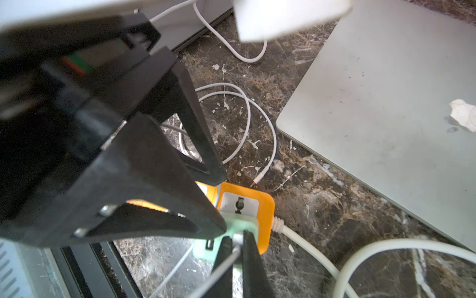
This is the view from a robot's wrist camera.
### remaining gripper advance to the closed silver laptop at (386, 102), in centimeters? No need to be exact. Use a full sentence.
The axial distance from the jaws to the closed silver laptop at (386, 102) is 11 centimeters.

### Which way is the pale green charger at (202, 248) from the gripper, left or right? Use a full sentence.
To line up with the pale green charger at (202, 248), the gripper must shift left.

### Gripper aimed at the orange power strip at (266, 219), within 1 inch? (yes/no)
no

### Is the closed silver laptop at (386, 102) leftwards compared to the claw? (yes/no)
no

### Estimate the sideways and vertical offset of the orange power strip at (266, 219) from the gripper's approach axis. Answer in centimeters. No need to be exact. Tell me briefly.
It's 2 centimeters right and 3 centimeters down.

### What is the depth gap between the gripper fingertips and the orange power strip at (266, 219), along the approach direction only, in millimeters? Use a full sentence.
The along-axis distance from the fingertips to the orange power strip at (266, 219) works out to 41 millimeters.

